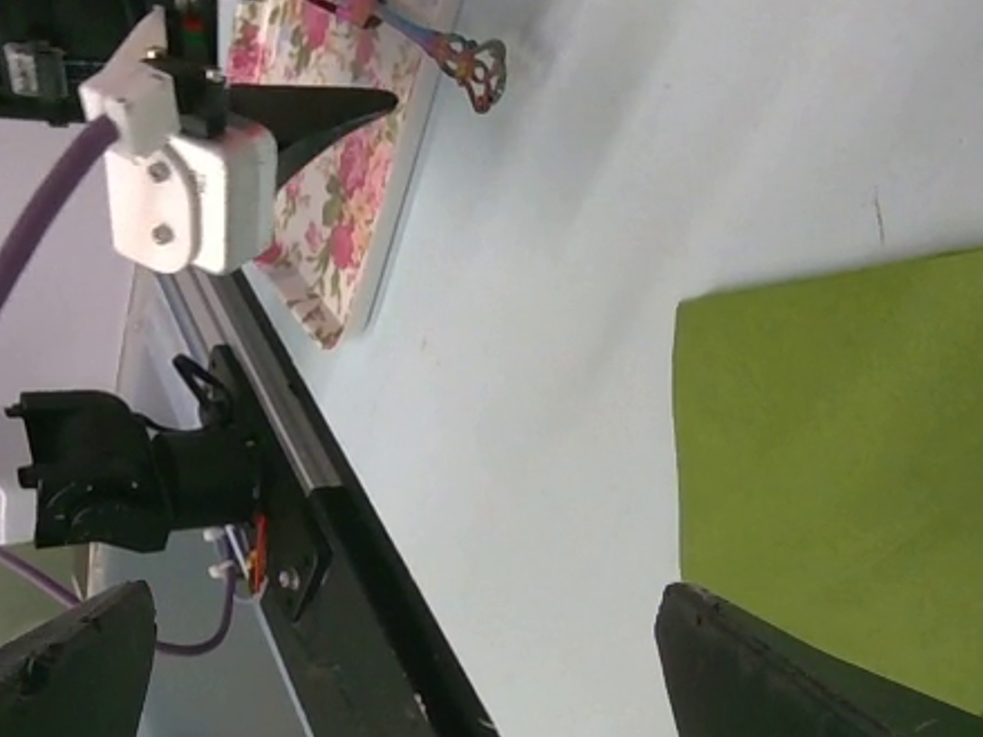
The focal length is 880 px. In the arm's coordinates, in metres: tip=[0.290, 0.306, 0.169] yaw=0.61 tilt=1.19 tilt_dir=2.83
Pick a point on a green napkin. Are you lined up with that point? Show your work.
Green napkin: pixel (899, 431)
Spot straight below the gripper: (887, 535)
Offset right in the picture ≈ 0.004 m
Offset up in the picture ≈ 0.028 m
Picture right, in the arm's axes = (cos(yaw), sin(yaw)) = (cos(0.61), sin(0.61)) = (0.820, 0.573)
Picture up, in the arm's axes = (-sin(yaw), cos(yaw)) = (-0.573, 0.820)
Move = offset right × picture right + offset up × picture up = 0.004 × (0.820, 0.573) + 0.028 × (-0.573, 0.820) = (-0.013, 0.025) m
Goal = tip + move = (0.290, 0.306) + (-0.013, 0.025) = (0.277, 0.331) m
Distance to move = √((-0.013)² + 0.025²) = 0.028 m
Lined up (within 0.02 m)? 0.028 ≥ 0.02, so no
